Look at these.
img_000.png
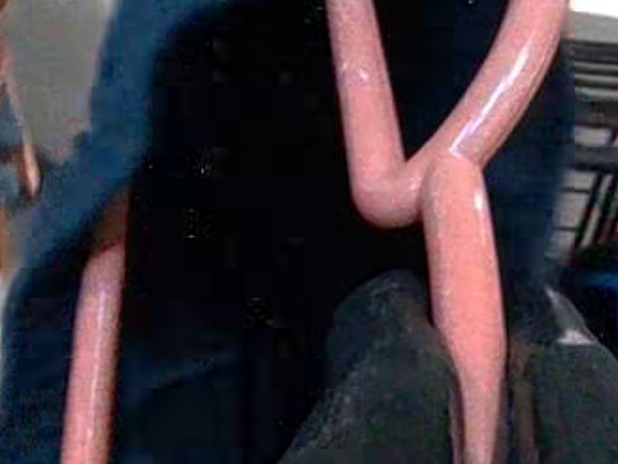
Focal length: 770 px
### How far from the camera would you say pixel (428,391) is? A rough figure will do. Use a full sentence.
The z-distance from the camera to pixel (428,391) is 66 mm.

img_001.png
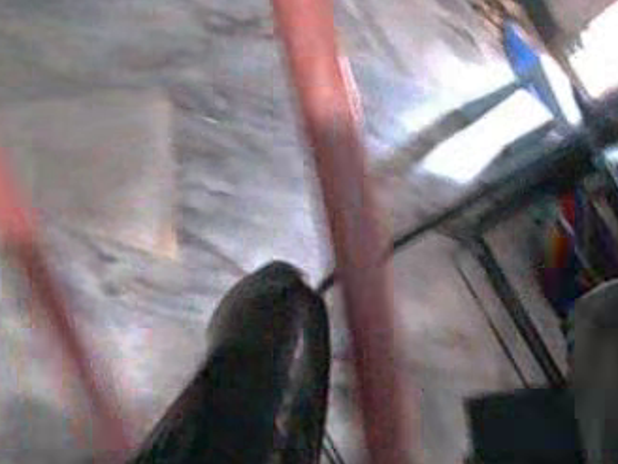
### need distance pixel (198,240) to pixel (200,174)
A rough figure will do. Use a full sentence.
Pixel (198,240) and pixel (200,174) are 129 mm apart.

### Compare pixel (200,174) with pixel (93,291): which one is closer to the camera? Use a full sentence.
From the camera's viewpoint, the closer of pixel (200,174) and pixel (93,291) is pixel (93,291).

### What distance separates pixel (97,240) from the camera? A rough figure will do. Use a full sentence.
Seen from the camera, pixel (97,240) lies at a depth of 1027 mm.

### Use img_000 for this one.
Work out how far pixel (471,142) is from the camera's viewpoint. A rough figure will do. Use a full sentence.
Pixel (471,142) sits 86 mm from the camera.

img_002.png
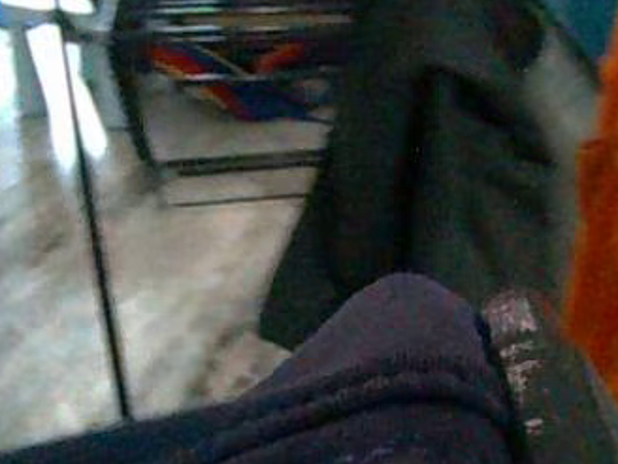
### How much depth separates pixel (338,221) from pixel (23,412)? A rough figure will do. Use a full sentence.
The range offset of pixel (23,412) beyond pixel (338,221) is 669 mm.

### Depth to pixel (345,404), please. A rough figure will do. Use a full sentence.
Measured from the camera, pixel (345,404) is 70 mm away.

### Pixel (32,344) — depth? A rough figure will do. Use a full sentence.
From the lens, pixel (32,344) is about 1252 mm away.

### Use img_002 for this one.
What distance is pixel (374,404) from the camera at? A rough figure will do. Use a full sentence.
The distance between the lens and pixel (374,404) is 69 mm.

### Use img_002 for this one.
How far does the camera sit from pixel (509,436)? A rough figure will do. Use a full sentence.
Relative to the camera, pixel (509,436) sits at a depth of 67 mm.

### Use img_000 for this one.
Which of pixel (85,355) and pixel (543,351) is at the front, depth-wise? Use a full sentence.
Checking pixel (85,355) against pixel (543,351), the one with less depth is pixel (543,351).

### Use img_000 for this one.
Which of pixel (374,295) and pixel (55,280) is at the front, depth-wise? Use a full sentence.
For pixel (374,295) versus pixel (55,280), closer to the camera is pixel (374,295).

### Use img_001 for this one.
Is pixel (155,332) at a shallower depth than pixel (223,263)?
yes

